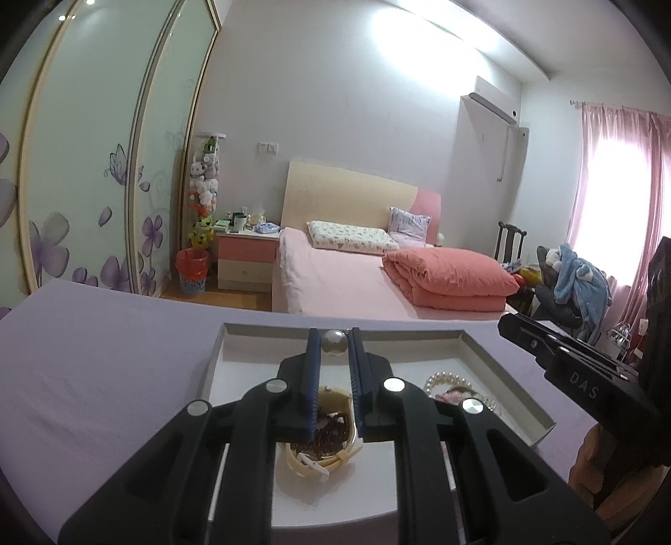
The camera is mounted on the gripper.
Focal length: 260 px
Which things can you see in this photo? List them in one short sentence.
There is a bed with pillows and a folded quilt, a nightstand, a wardrobe, a waste bin, a chair, curtains, an air conditioner, and a tray with hair accessories.

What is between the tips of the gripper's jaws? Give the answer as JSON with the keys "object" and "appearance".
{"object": "small ball or bead", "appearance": "round, shiny and pale"}

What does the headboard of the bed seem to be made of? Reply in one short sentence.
It seems to be made of wood or a wood-like board.

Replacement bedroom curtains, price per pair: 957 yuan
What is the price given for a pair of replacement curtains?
957 yuan

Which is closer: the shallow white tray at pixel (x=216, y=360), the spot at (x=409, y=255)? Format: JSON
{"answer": "shallow white tray at pixel (x=216, y=360)"}

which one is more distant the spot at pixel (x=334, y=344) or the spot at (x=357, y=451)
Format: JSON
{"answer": "spot at (x=357, y=451)"}

